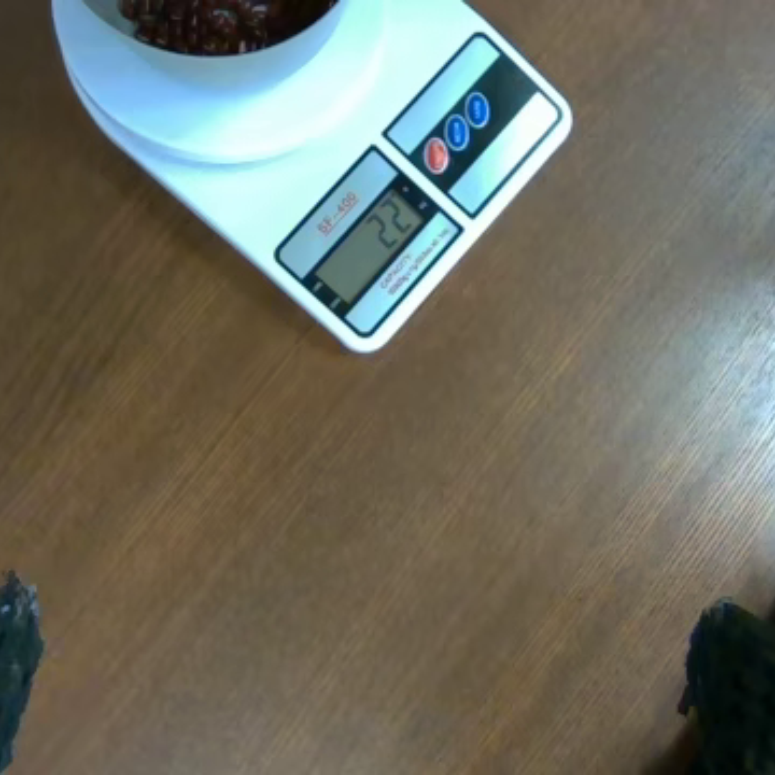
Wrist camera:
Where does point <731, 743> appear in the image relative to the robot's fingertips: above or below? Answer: below
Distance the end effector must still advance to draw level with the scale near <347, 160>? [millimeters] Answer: 249 millimeters
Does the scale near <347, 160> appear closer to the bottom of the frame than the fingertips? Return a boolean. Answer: false
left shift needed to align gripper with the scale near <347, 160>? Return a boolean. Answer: true
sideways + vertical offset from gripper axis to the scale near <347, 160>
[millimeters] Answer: 12 millimeters to the left / 27 millimeters up
